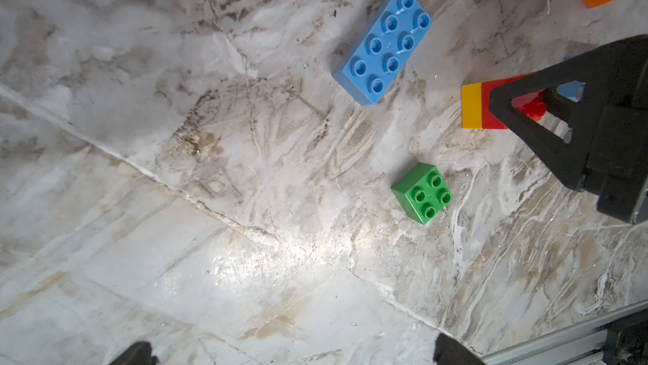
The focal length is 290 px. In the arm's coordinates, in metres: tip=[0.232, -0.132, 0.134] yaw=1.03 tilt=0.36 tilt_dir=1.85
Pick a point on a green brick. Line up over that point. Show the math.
Green brick: pixel (422, 193)
Where the gripper would land: (252, 228)
Gap right in the picture ≈ 0.125 m
Gap up in the picture ≈ 0.024 m
Picture right, in the arm's axes = (cos(yaw), sin(yaw)) = (cos(1.03), sin(1.03)) = (0.515, 0.857)
Picture up, in the arm's axes = (-sin(yaw), cos(yaw)) = (-0.857, 0.515)
Move = gap right × picture right + gap up × picture up = 0.125 × (0.515, 0.857) + 0.024 × (-0.857, 0.515) = (0.044, 0.119) m
Target = tip + move = (0.232, -0.132) + (0.044, 0.119) = (0.276, -0.013) m
Distance to move = √(0.044² + 0.119²) = 0.127 m
Already lined up (within 0.02 m)? 0.127 ≥ 0.02, so no
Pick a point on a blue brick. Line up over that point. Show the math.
Blue brick: pixel (388, 42)
Where the gripper would land: (252, 228)
Gap right in the picture ≈ 0.089 m
Gap up in the picture ≈ 0.119 m
Picture right, in the arm's axes = (cos(yaw), sin(yaw)) = (cos(1.03), sin(1.03)) = (0.515, 0.857)
Picture up, in the arm's axes = (-sin(yaw), cos(yaw)) = (-0.857, 0.515)
Move = gap right × picture right + gap up × picture up = 0.089 × (0.515, 0.857) + 0.119 × (-0.857, 0.515) = (-0.056, 0.138) m
Target = tip + move = (0.232, -0.132) + (-0.056, 0.138) = (0.176, 0.006) m
Distance to move = √((-0.056)² + 0.138²) = 0.149 m
Already lined up (within 0.02 m)? 0.149 ≥ 0.02, so no
